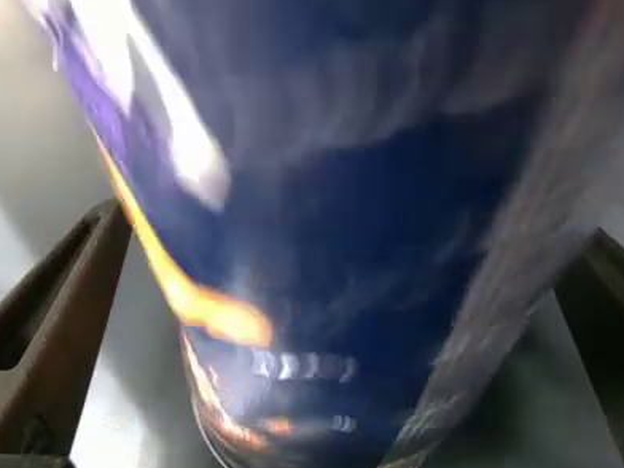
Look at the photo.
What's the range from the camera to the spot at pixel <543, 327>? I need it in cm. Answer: Roughly 15.9 centimetres from the viewpoint.
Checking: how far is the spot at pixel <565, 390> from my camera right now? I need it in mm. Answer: Estimated at 148 millimetres.
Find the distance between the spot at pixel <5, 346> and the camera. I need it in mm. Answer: Maybe 82 millimetres.
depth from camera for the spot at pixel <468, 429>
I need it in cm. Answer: Looks like 14.5 centimetres.
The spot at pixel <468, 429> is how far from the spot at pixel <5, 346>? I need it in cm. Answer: About 11.7 centimetres, straight-line.
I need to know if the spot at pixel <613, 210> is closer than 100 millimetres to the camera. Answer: Nope.
